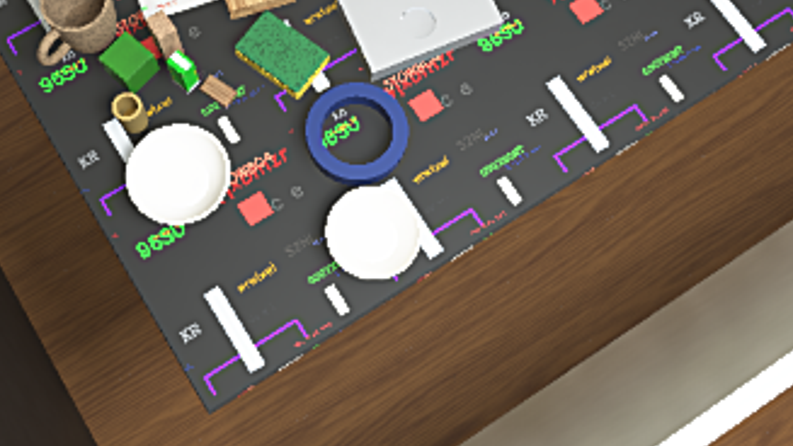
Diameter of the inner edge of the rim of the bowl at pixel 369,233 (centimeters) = 9.2
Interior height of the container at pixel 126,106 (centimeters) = 3.5
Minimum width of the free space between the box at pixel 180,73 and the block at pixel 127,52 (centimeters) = 2.1
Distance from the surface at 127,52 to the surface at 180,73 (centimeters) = 6.7
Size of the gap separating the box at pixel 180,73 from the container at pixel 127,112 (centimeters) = 4.5
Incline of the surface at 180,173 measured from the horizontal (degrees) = 0
